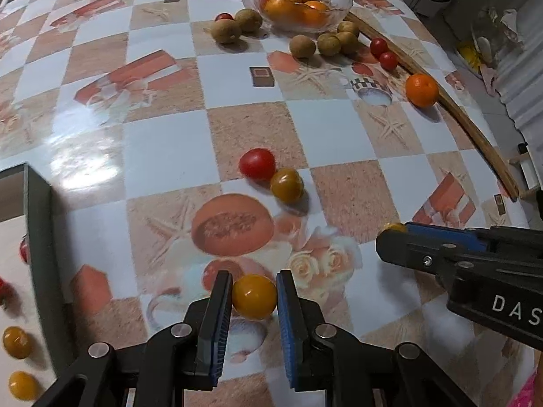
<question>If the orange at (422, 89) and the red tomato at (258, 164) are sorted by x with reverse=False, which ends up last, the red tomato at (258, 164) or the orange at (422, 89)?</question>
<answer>the orange</answer>
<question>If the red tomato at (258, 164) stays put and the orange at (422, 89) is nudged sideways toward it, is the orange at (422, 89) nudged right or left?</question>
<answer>left</answer>
